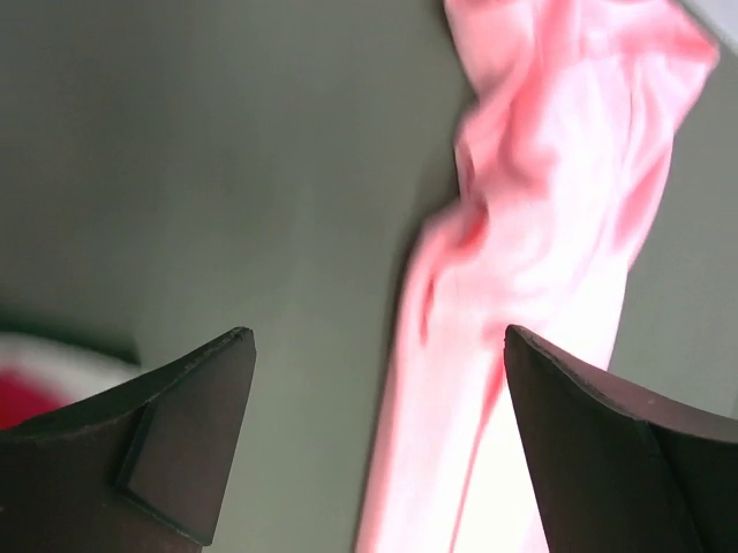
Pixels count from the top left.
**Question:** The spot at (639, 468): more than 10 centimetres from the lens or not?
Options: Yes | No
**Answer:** No

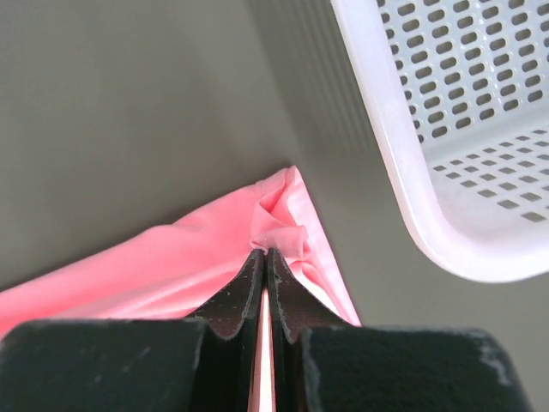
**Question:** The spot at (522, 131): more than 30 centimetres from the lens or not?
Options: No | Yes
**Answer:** No

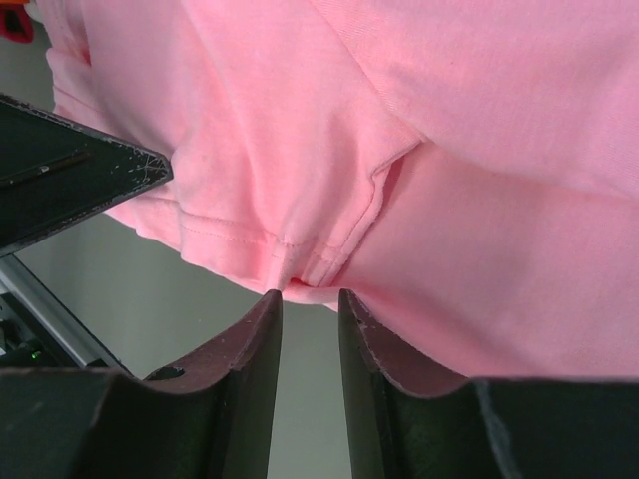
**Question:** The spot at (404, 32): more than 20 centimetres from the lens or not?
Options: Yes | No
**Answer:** No

